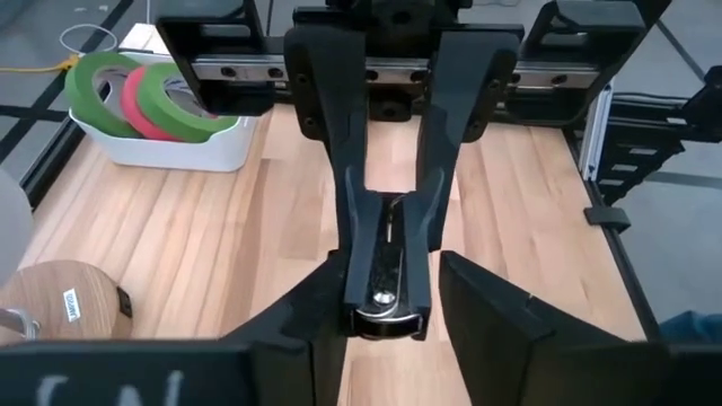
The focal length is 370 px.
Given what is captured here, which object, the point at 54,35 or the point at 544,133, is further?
the point at 54,35

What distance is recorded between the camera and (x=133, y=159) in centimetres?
47.2

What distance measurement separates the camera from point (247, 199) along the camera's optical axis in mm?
472

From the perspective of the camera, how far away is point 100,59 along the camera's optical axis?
445 millimetres

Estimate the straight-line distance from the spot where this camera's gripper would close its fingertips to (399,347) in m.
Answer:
0.303

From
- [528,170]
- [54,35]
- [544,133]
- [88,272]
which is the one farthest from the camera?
[54,35]

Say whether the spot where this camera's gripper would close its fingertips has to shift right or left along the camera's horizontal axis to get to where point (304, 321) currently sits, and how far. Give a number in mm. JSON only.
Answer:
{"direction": "left", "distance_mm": 21}

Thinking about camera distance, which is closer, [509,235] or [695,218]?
[509,235]

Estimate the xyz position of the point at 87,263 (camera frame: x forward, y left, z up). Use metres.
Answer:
(0.403, 0.308, -0.063)

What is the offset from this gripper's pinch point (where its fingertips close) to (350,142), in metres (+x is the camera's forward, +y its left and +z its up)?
(0.016, 0.015, 0.041)

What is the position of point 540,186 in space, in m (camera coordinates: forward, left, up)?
(0.533, -0.259, 0.029)

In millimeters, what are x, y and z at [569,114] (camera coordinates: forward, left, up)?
(176, -100, 45)

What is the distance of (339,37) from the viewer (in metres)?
0.128

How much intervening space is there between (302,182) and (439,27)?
0.373 m

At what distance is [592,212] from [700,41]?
3.380m

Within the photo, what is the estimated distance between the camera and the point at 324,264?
0.095 m

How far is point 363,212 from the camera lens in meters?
0.109

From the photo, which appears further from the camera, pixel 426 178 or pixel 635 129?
pixel 635 129

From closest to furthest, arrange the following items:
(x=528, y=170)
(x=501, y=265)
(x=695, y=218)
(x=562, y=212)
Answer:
(x=501, y=265), (x=562, y=212), (x=528, y=170), (x=695, y=218)

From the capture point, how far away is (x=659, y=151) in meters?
0.635

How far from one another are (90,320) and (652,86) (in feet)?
9.940

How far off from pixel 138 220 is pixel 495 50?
1.486ft

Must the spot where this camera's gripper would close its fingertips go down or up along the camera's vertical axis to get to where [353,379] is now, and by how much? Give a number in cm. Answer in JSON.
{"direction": "down", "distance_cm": 15.3}

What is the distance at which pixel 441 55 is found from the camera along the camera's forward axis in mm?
129

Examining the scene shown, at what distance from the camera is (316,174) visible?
0.507 metres

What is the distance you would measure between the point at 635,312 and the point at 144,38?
85.9 cm

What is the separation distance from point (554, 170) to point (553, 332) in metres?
0.563
